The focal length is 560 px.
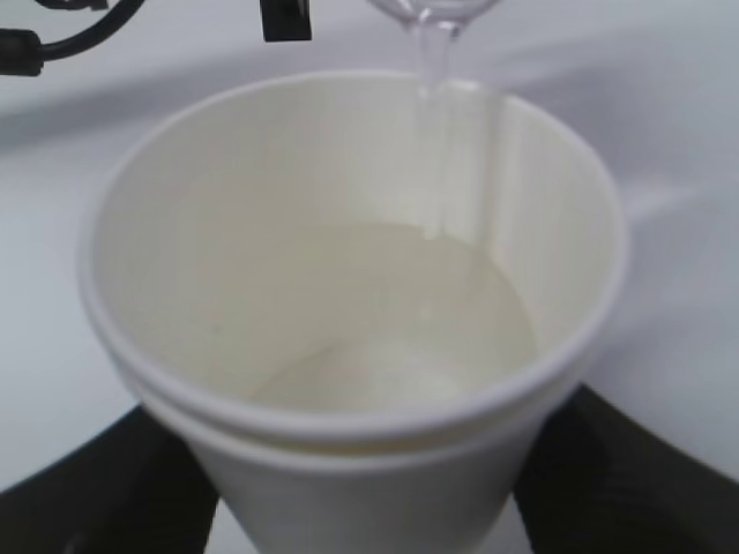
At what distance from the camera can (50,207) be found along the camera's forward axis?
0.309m

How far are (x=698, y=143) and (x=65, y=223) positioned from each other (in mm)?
327

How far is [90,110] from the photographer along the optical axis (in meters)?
0.380

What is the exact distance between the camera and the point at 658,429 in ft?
0.607

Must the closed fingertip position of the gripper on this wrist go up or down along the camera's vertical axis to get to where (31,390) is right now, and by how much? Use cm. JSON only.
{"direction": "down", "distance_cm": 2.7}

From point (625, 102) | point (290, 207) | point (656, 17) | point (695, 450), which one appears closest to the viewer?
point (290, 207)

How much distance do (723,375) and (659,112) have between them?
17.1 cm

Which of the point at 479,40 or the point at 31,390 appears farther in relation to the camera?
the point at 479,40

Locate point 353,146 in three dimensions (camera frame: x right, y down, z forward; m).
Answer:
(-0.004, -0.023, 0.117)

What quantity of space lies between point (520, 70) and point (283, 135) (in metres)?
0.292

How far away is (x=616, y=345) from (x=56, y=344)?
0.737ft

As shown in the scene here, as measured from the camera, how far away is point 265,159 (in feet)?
0.364

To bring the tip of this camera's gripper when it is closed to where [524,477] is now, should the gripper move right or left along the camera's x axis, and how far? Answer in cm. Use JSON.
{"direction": "right", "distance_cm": 2.9}

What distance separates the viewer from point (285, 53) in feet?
1.346

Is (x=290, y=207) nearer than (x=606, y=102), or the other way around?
(x=290, y=207)

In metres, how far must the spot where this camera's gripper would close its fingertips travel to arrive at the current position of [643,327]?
0.139

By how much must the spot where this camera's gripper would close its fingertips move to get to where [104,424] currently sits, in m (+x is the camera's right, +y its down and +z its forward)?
(-0.097, 0.036, 0.089)

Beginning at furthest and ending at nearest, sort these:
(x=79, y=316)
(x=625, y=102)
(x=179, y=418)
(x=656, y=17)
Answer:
(x=656, y=17)
(x=625, y=102)
(x=79, y=316)
(x=179, y=418)

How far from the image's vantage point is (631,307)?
0.222m

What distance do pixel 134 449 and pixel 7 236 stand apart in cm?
27.1

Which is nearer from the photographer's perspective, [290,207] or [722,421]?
[290,207]

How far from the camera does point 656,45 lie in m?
0.364

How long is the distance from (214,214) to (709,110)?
30.1cm

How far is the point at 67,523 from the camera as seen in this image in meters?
0.061

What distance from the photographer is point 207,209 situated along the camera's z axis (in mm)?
104

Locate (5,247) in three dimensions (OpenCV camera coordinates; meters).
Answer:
(-0.186, -0.004, 0.290)

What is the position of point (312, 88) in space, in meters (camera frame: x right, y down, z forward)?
(-0.011, -0.032, 0.108)
